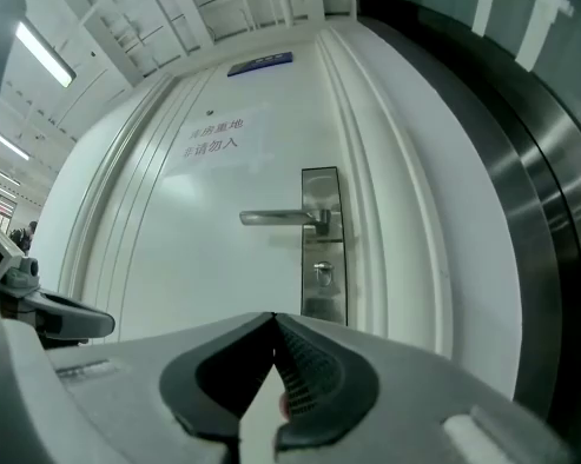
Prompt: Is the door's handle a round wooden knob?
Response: No, it's a metal lever

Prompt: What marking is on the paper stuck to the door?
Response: Red Chinese characters

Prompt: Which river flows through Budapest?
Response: The Danube

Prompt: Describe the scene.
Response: A wide-angle view looks toward a closed white door with a metal lever handle and lock plate, a paper notice and a dark blue sign near the top. Gripper parts with black fingers fill the bottom of the view. Ceiling lights and beams are visible at the upper left, and dark shiny panels stand on the right.

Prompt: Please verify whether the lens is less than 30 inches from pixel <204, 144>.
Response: Yes

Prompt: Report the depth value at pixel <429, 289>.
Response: 7.7 inches

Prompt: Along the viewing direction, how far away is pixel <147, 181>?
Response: 17.4 inches

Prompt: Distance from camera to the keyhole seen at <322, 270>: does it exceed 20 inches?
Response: No

